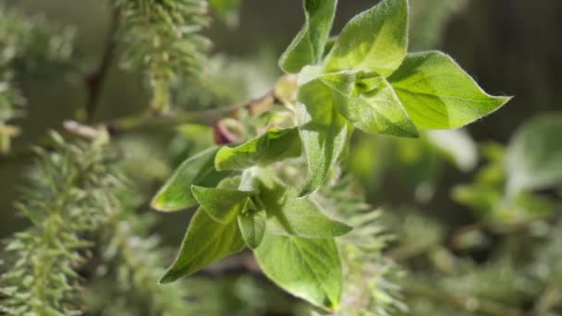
Hey, which is nearer the camera, the thin twig at <185, 116> or the green leaf at <440, 92>? the green leaf
Please compare the brown branch at <102, 67> and the point at <300, 62> and say which is nearer to the camera. the point at <300, 62>
Tell me how far it is between the thin twig at <185, 116> and the brown branch at <102, 67>. 4 cm
Where along the depth axis is the point at <399, 63>, counting from the camera? 16 cm
Estimate how far from the lens the point at <321, 256> is. 17 cm
Work out how far the point at <311, 88> is from the camera's viewpoint. 16 cm
